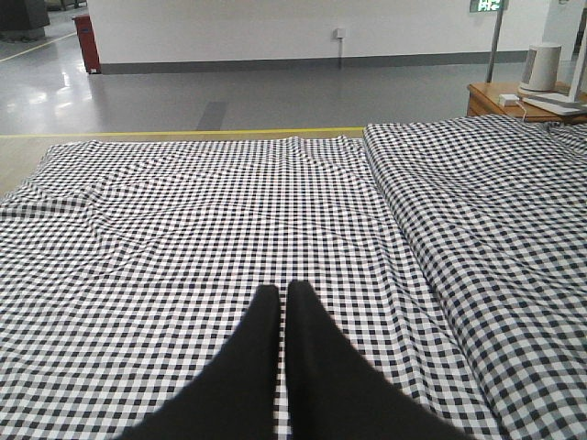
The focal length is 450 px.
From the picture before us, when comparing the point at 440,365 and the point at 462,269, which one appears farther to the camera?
the point at 462,269

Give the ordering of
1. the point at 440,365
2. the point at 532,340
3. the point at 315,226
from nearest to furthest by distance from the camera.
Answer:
the point at 532,340, the point at 440,365, the point at 315,226

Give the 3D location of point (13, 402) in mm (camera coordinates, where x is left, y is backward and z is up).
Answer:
(366, -618, -275)

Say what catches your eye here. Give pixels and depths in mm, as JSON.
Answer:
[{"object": "bed", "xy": [203, 203], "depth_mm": 1113}]

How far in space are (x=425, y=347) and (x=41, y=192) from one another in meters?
0.994

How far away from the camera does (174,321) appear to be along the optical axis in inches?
29.51

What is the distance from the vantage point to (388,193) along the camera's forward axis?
1074 mm

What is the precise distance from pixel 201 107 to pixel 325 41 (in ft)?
5.611

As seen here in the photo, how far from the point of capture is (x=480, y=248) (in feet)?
2.553

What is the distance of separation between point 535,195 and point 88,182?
42.63 inches

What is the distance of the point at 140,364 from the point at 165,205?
491 mm

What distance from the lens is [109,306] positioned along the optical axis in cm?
78.8

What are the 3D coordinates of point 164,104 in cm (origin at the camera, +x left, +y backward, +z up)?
(97.1, -372.5, 78.3)

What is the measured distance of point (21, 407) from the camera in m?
0.613

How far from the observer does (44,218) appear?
106.3 centimetres

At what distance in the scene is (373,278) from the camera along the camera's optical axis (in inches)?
32.80

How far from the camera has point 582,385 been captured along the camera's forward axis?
1.692ft

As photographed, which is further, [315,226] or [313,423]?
[315,226]
